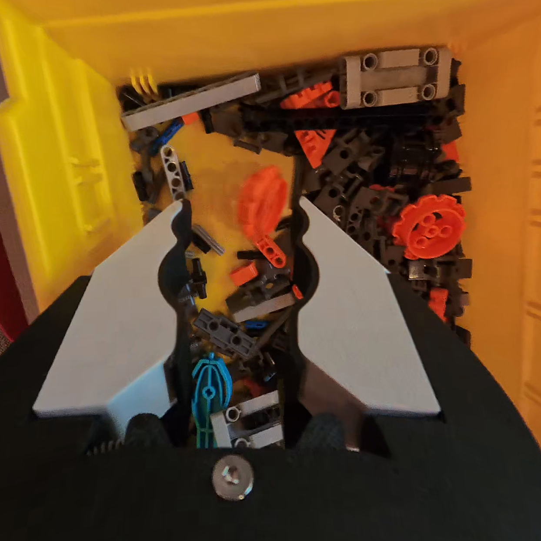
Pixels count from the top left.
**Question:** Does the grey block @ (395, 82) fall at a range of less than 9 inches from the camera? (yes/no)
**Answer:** Yes.

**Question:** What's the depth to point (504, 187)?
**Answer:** Approx. 18.5 centimetres.

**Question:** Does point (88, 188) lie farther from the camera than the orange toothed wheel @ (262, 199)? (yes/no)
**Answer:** No.

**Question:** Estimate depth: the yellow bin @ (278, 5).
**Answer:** Approx. 10.7 centimetres.

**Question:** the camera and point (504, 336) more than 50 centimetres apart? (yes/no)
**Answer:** No.

